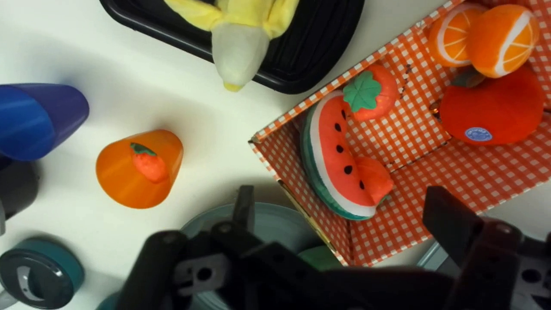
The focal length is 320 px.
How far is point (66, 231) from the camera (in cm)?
46.0
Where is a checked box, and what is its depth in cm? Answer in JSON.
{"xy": [404, 224], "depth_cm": 32.7}
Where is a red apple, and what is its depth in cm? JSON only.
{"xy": [490, 108], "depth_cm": 27.4}
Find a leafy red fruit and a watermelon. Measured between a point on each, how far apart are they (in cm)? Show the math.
Leafy red fruit: at (372, 92), depth ≈ 29.6 cm
Watermelon: at (333, 159), depth ≈ 30.1 cm
Difference across the image ≈ 7.3 cm
Depth difference = 30.1 − 29.6 = 0.5 cm
Distance = √(difference across the image² + depth difference²) = √(7.3² + 0.5²) = 7.3 cm
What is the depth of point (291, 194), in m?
0.295
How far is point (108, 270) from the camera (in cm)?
48.2
